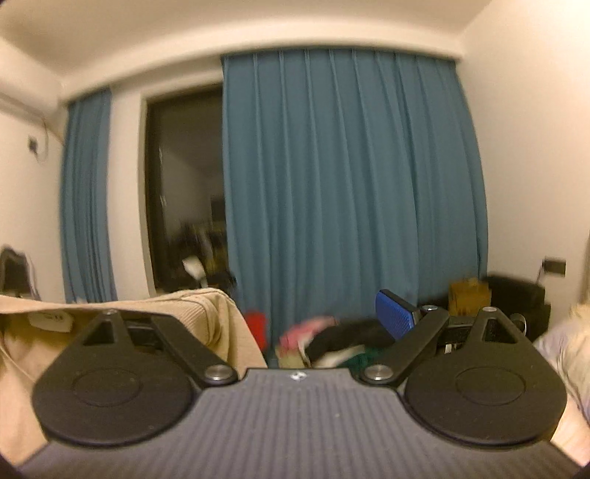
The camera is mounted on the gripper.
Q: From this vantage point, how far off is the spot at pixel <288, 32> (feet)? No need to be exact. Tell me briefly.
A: The spot at pixel <288, 32> sits 5 feet from the camera.
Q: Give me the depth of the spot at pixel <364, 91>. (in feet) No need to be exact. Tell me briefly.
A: From where the picture was taken, the spot at pixel <364, 91> is about 5 feet away.
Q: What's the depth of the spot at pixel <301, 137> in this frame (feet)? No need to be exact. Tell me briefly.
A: Relative to the camera, the spot at pixel <301, 137> sits at a depth of 5 feet.
